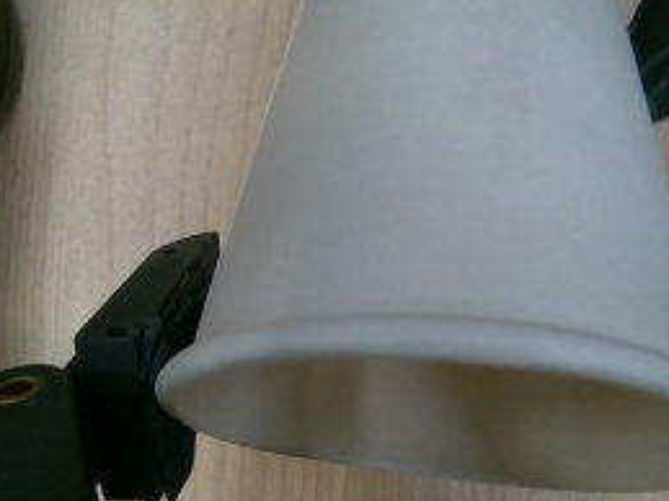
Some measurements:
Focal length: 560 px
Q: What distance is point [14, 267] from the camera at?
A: 15.3 centimeters
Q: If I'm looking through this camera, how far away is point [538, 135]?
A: 5.8 centimeters
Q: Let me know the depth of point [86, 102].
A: 15.6 centimeters
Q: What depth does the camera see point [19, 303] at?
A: 15.3 centimeters
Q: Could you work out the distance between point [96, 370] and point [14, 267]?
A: 11.0 centimeters
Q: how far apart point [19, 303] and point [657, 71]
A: 15.8 centimeters
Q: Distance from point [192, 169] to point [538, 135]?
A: 11.8 centimeters
